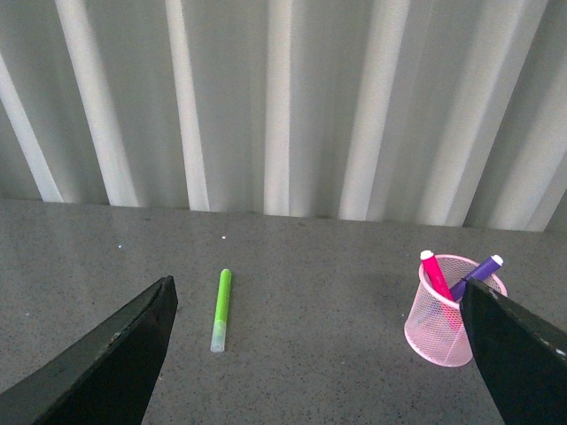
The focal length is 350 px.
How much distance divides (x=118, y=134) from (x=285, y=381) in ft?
1.581

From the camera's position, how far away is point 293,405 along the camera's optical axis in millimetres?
355

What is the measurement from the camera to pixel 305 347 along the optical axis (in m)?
0.418

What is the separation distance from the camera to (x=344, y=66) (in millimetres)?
563

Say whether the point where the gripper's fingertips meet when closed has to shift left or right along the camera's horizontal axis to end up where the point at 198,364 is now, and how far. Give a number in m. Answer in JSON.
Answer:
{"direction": "left", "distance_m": 0.103}

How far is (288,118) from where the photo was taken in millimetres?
563

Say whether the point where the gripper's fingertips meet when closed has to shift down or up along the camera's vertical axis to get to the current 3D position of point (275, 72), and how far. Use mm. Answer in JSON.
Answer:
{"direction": "up", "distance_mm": 245}

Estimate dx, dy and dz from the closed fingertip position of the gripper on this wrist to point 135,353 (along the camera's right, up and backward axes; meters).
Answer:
(-0.041, -0.008, 0.025)

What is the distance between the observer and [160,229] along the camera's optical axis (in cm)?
62.1

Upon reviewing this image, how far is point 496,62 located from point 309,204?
37.2 cm

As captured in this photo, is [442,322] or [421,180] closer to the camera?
[442,322]

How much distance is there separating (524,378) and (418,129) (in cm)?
60.5

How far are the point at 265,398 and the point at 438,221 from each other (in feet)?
1.588

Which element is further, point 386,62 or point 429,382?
point 386,62

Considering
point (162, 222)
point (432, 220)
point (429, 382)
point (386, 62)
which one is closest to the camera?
point (429, 382)

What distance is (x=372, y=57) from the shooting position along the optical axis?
1.727ft

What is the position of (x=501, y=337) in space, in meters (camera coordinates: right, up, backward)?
(0.052, -0.028, -0.083)

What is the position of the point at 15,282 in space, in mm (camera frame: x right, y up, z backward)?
(-377, -92, -492)

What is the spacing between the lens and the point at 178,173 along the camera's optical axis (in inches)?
26.81

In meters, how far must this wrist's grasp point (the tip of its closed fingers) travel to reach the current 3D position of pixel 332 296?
0.409

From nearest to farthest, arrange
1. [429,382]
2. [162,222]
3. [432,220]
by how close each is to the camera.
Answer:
[429,382], [162,222], [432,220]

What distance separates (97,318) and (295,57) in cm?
44.6

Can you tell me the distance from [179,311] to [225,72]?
1.220 ft

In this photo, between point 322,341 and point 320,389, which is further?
point 322,341

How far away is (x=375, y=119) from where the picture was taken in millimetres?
568

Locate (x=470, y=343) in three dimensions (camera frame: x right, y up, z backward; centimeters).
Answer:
(5.1, -3.4, -9.6)

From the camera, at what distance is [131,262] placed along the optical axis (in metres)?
0.539
